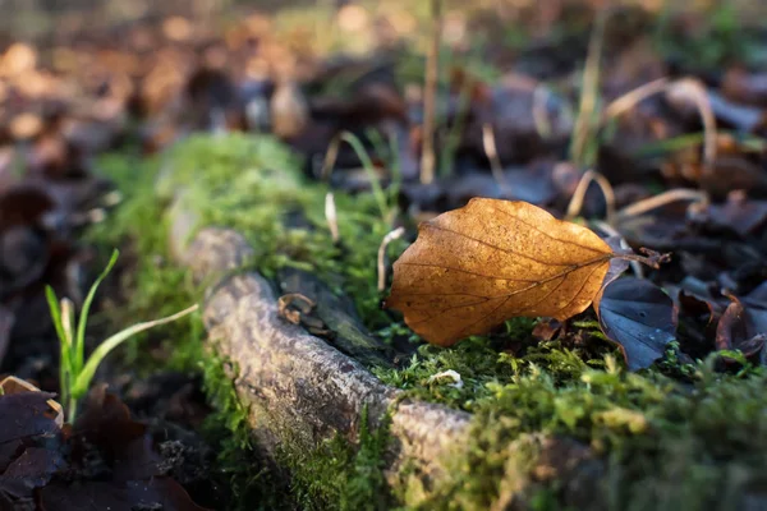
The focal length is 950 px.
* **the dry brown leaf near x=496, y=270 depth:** 28.5 centimeters.
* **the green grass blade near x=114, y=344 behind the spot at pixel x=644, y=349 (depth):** 4.6 centimeters.
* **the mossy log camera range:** 30.1 centimeters.
